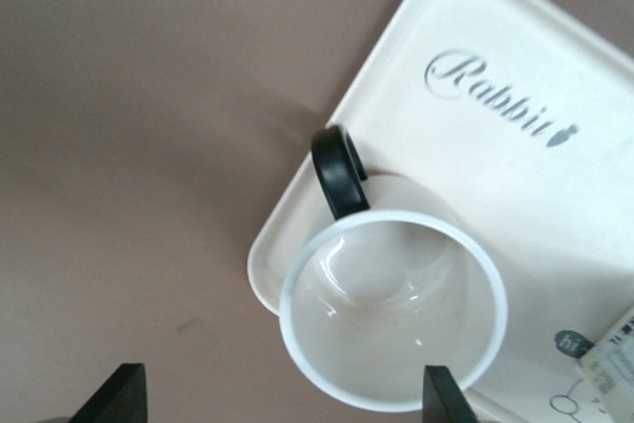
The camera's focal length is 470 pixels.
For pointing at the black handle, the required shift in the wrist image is up.
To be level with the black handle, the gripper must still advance 3.5 cm.
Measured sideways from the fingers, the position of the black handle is 2.1 cm right.
